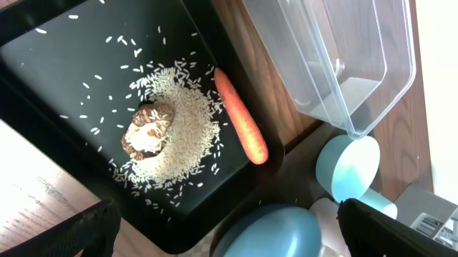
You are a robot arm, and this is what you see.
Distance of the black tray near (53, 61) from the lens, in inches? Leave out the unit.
7.8
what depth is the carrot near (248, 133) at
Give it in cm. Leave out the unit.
28.7
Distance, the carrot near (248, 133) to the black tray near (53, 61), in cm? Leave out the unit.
20.6
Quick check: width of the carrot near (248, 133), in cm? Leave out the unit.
2.2
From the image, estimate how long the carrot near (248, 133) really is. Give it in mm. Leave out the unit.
133
